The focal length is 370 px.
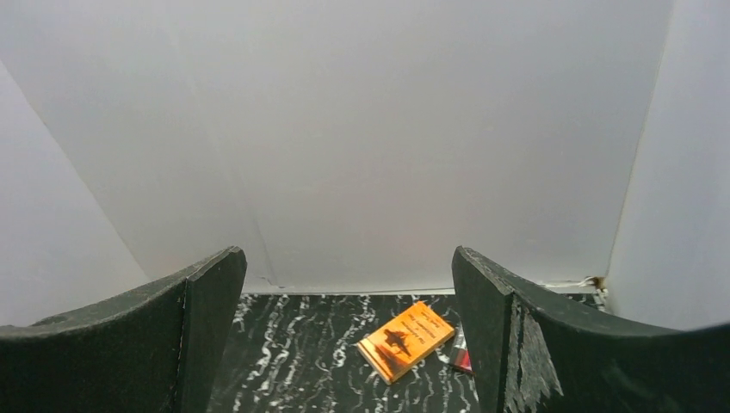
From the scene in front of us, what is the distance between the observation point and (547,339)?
0.073m

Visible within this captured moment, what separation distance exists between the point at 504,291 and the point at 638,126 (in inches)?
28.14

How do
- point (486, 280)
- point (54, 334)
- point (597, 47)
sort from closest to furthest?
point (54, 334) < point (486, 280) < point (597, 47)

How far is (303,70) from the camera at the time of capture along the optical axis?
675 mm

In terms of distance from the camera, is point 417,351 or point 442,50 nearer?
point 442,50

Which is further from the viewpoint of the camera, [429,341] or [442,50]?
[429,341]

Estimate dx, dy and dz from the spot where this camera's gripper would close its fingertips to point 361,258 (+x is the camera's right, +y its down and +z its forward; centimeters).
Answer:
(-0.3, 9.9, 75.7)

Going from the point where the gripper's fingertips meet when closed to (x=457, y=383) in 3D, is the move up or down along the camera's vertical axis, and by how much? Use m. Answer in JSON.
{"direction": "down", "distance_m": 0.306}

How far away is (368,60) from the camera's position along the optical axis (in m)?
0.649

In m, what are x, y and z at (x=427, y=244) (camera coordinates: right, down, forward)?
(0.141, 0.079, 0.856)

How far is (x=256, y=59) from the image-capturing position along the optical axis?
0.676 m

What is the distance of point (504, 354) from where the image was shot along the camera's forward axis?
9.6cm

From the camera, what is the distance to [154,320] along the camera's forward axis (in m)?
0.084

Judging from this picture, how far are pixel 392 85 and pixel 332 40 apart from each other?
12.7 centimetres

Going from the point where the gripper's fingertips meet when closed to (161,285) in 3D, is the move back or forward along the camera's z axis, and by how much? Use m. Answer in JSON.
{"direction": "back", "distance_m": 0.049}

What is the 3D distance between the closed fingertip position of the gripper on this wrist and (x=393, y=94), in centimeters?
57.6

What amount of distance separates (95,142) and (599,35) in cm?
100.8

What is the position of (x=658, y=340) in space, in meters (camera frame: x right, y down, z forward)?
(0.036, 0.016, 0.046)

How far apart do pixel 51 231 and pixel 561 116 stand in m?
1.073

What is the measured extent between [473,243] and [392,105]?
1.187 feet

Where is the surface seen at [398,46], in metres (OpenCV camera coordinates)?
(0.055, -0.277, 0.627)

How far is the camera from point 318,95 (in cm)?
69.8

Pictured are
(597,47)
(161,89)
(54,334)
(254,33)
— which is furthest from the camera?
(161,89)

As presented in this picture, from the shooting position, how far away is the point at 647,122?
62.1 cm

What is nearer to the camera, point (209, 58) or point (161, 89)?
point (209, 58)

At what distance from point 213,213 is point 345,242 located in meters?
0.327

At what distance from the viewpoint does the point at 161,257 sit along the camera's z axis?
101.8 centimetres
